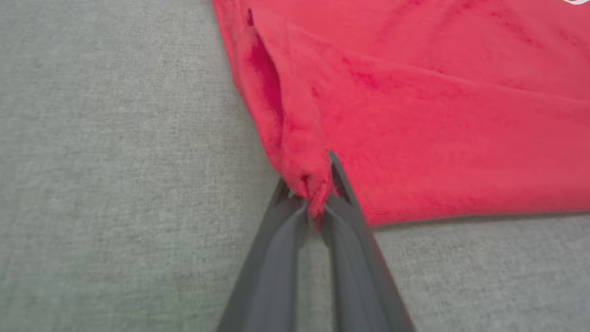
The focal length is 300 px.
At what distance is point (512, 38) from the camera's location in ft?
0.67

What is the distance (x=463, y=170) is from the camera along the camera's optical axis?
13.2 centimetres

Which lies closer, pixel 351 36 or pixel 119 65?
pixel 119 65

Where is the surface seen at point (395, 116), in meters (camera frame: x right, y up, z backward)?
(0.052, 0.026, -0.146)

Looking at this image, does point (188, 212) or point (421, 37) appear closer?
point (188, 212)

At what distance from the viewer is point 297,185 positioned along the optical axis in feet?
0.29

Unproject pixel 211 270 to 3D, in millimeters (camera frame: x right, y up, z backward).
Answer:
(-29, -36, -110)

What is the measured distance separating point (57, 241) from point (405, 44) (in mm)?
200

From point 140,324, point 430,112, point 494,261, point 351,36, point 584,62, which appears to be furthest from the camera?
point 584,62

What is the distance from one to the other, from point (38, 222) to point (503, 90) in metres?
0.23

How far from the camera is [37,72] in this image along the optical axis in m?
0.15

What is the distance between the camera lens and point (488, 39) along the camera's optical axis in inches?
7.74

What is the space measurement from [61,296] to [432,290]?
129 mm

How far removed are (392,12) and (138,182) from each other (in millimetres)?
190

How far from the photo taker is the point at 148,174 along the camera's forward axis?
0.12m

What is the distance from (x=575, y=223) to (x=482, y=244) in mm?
58

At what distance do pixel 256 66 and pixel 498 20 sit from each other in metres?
0.21

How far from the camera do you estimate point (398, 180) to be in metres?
0.13

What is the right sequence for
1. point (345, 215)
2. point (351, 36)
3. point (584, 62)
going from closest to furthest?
point (345, 215)
point (351, 36)
point (584, 62)

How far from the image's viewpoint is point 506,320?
112mm

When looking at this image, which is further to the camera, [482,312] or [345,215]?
[482,312]

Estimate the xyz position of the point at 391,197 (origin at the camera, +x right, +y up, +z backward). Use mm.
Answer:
(41, -13, -122)

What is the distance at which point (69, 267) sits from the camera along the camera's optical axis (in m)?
0.11
